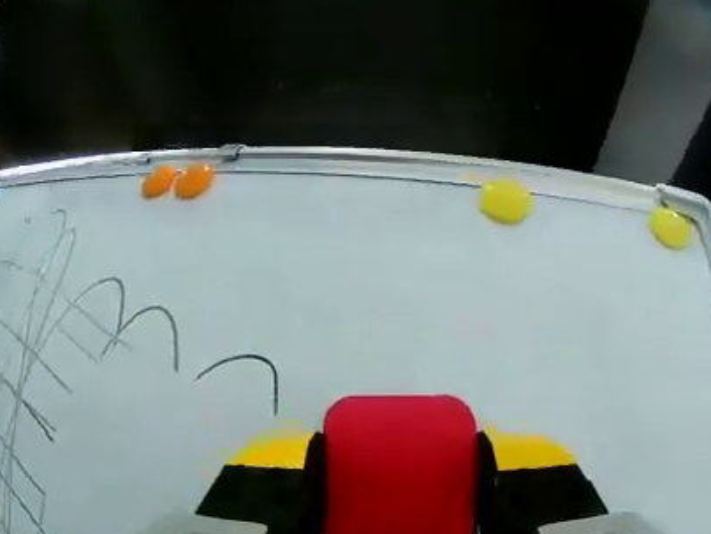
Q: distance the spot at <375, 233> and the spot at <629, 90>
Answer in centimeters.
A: 172.4 cm
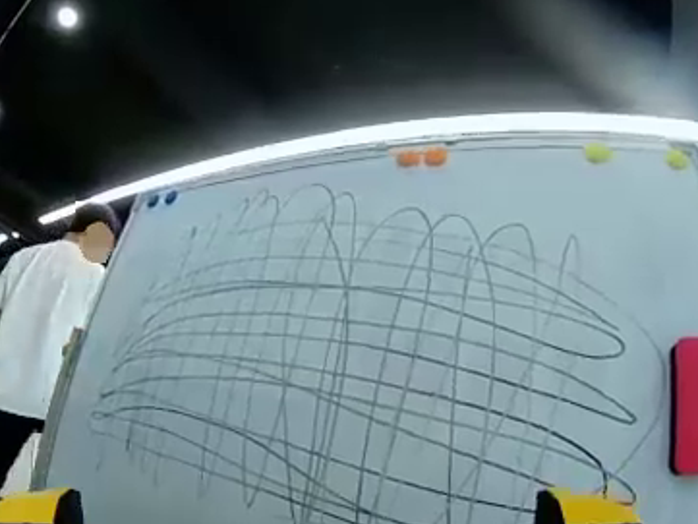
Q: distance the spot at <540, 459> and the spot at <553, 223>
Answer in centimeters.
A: 23.8 cm
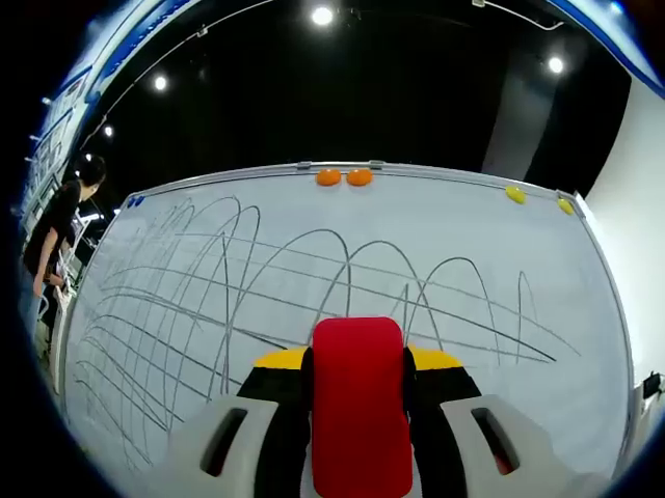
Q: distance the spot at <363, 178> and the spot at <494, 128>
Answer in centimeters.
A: 165.3 cm
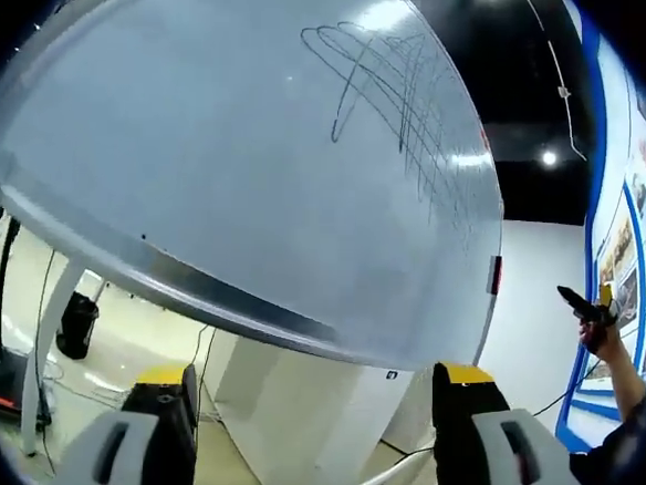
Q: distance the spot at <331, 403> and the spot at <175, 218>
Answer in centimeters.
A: 65.7 cm
